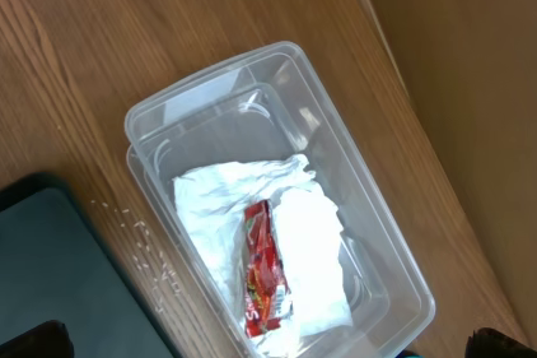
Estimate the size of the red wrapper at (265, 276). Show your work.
True size ≈ 13.0 cm
Edge pixels: (263, 200), (268, 330)
Apparent size = √((268 − 263)² + (330 − 200)²) = 130 px
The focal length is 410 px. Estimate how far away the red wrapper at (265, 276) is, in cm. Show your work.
Depth = focal length × true size / apparent size = 410 × 13.0 / 130 = 41.0 cm
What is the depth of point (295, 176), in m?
0.457
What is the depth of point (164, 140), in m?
0.444
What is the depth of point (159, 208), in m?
0.439
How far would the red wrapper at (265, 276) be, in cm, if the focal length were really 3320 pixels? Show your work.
Depth = focal length × true size / apparent size = 3320 × 13.0 / 130 = 332.0 cm
